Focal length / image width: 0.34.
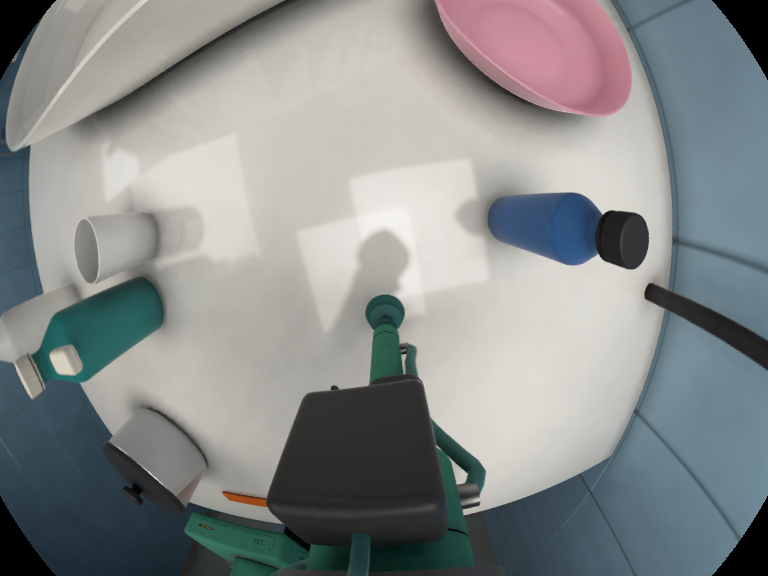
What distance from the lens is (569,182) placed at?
0.18 metres

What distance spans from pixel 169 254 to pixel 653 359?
25.81 inches

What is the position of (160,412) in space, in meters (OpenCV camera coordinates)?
(-0.342, 0.191, 0.267)

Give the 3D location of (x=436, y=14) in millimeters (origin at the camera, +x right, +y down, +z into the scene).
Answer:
(46, -242, 139)

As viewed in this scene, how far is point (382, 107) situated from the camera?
0.556ft

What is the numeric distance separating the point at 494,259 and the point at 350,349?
14.6cm

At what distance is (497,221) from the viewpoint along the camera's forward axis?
0.17 meters

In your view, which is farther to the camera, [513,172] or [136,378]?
[136,378]

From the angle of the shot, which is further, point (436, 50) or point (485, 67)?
point (436, 50)

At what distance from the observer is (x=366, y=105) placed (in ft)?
0.55

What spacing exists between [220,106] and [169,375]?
31.2cm

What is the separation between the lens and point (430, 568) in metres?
0.03

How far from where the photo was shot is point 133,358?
23.9 cm

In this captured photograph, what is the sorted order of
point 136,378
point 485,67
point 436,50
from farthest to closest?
point 136,378, point 436,50, point 485,67

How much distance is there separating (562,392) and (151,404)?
577 mm

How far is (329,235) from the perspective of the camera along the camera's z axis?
7.83 inches

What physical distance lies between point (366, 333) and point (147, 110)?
0.34 m

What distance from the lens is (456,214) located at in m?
0.19

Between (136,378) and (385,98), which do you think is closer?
(385,98)

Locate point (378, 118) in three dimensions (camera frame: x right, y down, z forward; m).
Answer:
(-0.004, -0.129, 0.172)

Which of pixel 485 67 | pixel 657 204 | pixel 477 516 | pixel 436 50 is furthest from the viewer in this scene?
pixel 477 516

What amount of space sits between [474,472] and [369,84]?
0.795ft

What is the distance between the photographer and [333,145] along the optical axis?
0.585ft
